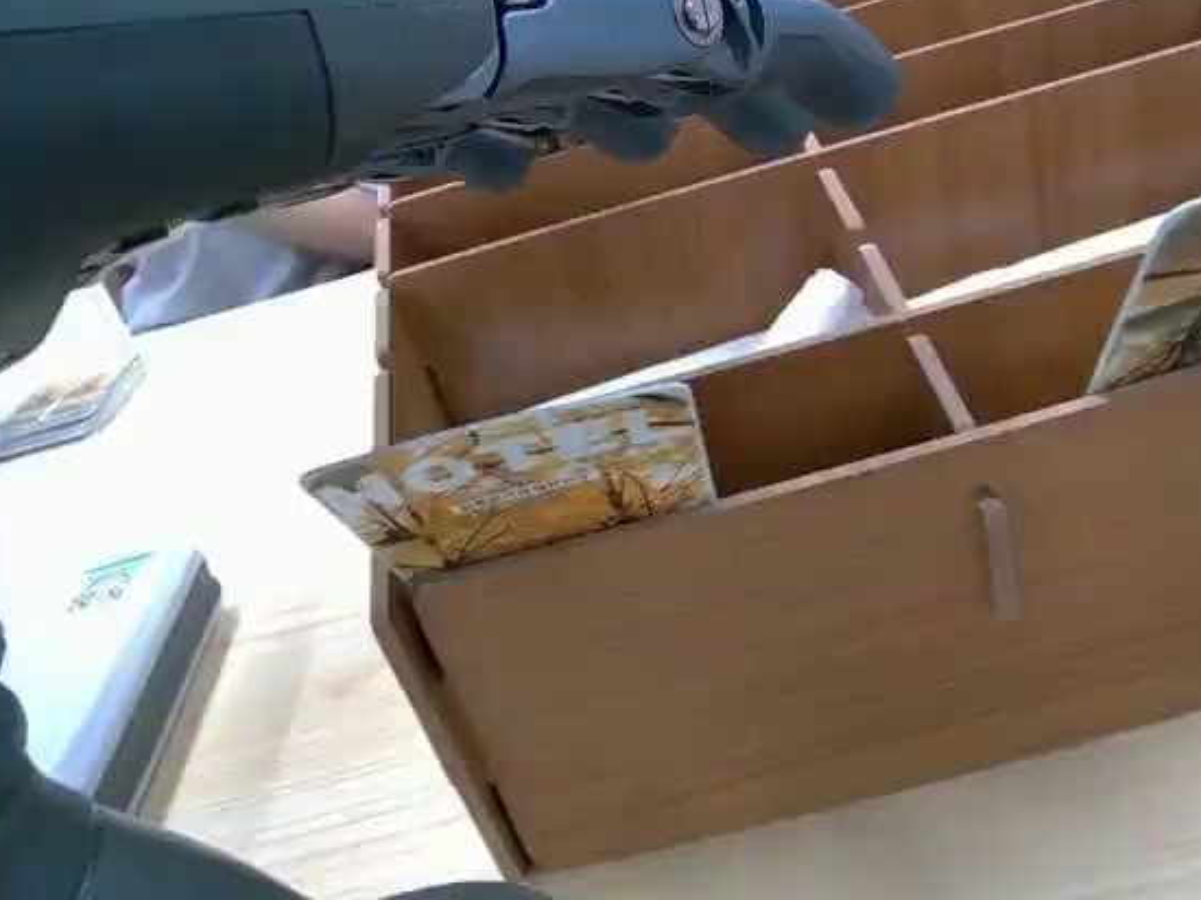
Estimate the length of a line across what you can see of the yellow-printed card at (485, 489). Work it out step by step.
Real size ≈ 4.9 cm
Edges: (346, 524), (704, 437)
Size in the image = √((704 - 346)² + (524 - 437)²) = 368 px
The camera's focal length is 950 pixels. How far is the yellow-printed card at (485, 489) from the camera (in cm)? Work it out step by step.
Depth = focal length · real size / size in the image = 950 · 4.9 / 368 = 12.6 cm
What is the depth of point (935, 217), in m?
0.186
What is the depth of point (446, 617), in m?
0.138
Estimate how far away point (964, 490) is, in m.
0.133
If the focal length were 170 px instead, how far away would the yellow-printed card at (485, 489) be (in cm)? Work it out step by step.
Depth = focal length · real size / size in the image = 170 · 4.9 / 368 = 2.3 cm
